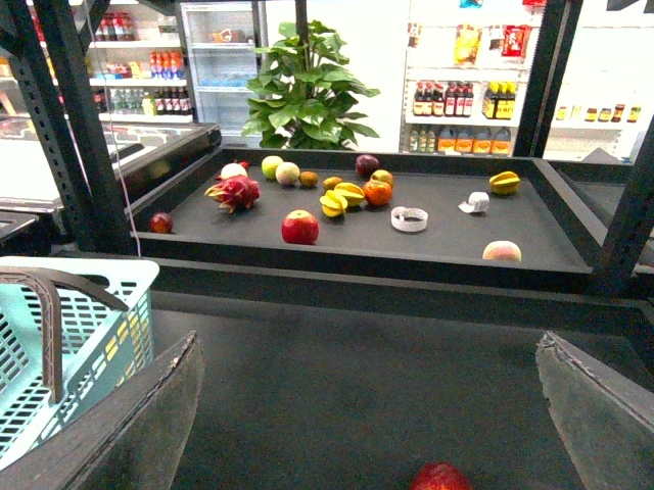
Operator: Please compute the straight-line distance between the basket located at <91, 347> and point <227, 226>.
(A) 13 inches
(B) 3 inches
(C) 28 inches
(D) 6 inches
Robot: (C)
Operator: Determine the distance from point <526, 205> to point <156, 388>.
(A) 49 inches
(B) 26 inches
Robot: (A)
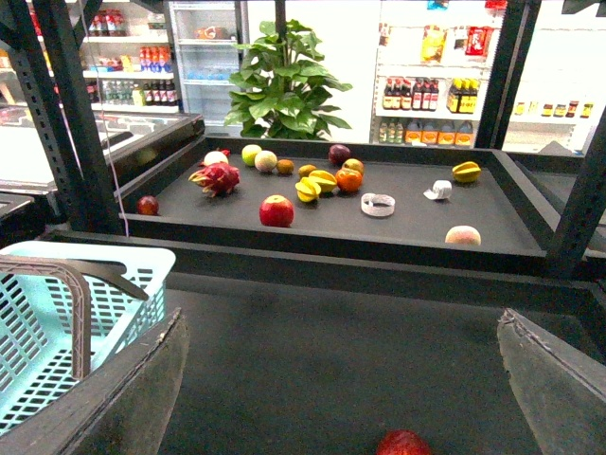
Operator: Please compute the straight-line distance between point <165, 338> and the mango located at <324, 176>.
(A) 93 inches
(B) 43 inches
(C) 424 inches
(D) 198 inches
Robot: (B)
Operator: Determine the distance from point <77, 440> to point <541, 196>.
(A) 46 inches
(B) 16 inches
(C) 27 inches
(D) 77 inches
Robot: (A)
